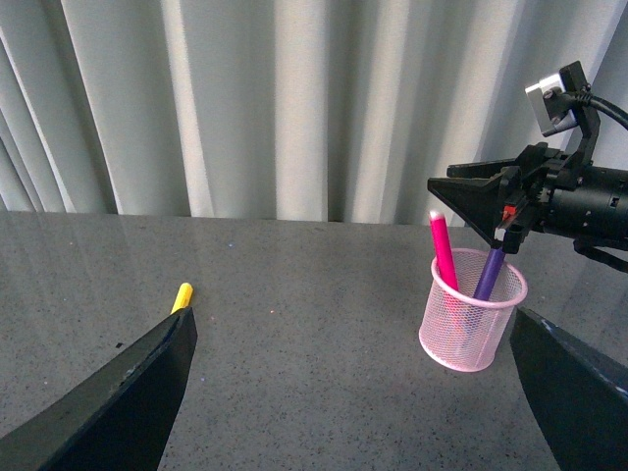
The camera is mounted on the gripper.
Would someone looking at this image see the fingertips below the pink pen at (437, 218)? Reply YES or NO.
YES.

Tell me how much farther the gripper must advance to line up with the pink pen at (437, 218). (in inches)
Along the gripper's pointing direction, the pink pen at (437, 218) lies ahead of the fingertips by 9.6 in.

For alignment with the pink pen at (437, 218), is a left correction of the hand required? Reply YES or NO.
NO

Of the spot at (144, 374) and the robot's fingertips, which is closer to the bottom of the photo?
The spot at (144, 374) is closer to the bottom edge than the robot's fingertips.

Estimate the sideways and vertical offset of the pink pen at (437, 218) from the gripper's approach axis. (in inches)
To line the gripper up with the pink pen at (437, 218) in its own frame, it should move 4.1 in right and 3.6 in down.

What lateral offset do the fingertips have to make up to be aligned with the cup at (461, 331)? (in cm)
The left-right offset of the cup at (461, 331) with respect to the end effector is 13.4 cm right.

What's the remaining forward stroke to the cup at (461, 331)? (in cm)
Counting only the direction the gripper points, the cup at (461, 331) is ahead of the jaw tips by 20.5 cm.

